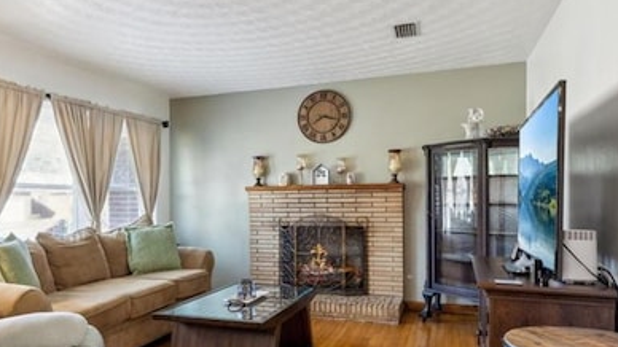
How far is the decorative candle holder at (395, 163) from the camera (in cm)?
494.1
